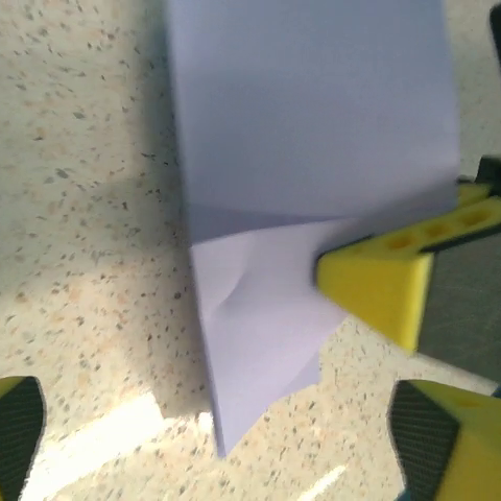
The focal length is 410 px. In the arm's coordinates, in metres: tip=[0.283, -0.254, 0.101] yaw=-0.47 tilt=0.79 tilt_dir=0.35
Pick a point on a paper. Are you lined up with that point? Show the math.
Paper: pixel (315, 106)
Where the gripper would land if it went straight down: (92, 344)
Gap right in the image ≈ 0.057 m
Gap up in the image ≈ 0.089 m
Image right, in the arm's axes = (cos(yaw), sin(yaw)) = (cos(-0.47), sin(-0.47)) = (0.892, -0.453)
Image up, in the arm's axes = (-sin(yaw), cos(yaw)) = (0.453, 0.892)
Move = gap right × image right + gap up × image up = 0.057 × (0.892, -0.453) + 0.089 × (0.453, 0.892) = (0.091, 0.054) m
Goal = tip + move = (0.283, -0.254) + (0.091, 0.054) = (0.374, -0.200) m
Length of the move = √(0.091² + 0.054²) = 0.106 m
Lined up (within 0.02 m)? 0.106 ≥ 0.02, so no
